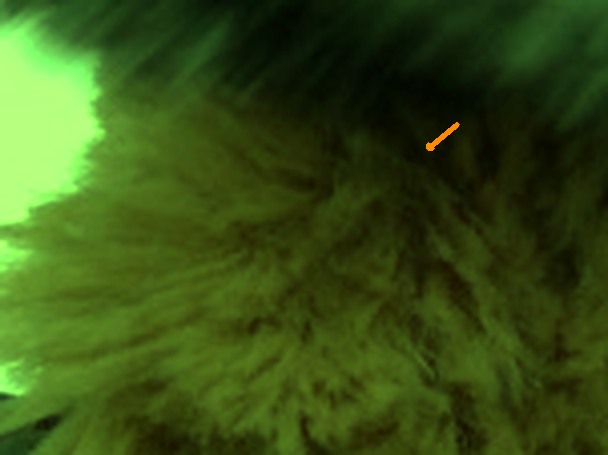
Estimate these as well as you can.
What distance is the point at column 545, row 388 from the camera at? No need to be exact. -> Its depth is about 67 mm.
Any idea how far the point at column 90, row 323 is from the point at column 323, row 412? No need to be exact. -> Close to 19 mm.
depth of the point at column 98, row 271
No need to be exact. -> Depth: 70 mm.
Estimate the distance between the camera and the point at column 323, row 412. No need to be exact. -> I'd say 65 mm.
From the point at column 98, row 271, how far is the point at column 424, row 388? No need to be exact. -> Around 26 mm, point to point.
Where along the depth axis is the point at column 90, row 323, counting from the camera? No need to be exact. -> Roughly 69 mm from the viewpoint.
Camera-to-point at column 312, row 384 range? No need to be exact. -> I'd say 65 mm.
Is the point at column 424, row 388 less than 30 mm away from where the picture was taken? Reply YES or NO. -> NO.
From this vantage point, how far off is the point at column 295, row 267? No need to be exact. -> It's roughly 67 mm from the lens.
